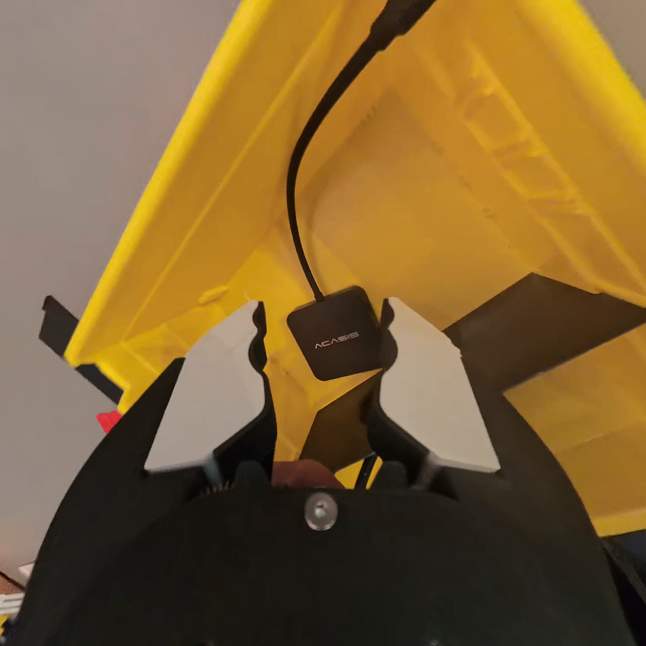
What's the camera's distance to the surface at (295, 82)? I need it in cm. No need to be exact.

About 9 cm.

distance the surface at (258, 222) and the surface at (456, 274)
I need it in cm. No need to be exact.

About 13 cm.

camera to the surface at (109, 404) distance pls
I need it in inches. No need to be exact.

About 13 in.

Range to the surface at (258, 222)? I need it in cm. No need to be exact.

About 17 cm.

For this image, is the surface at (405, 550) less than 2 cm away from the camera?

No.

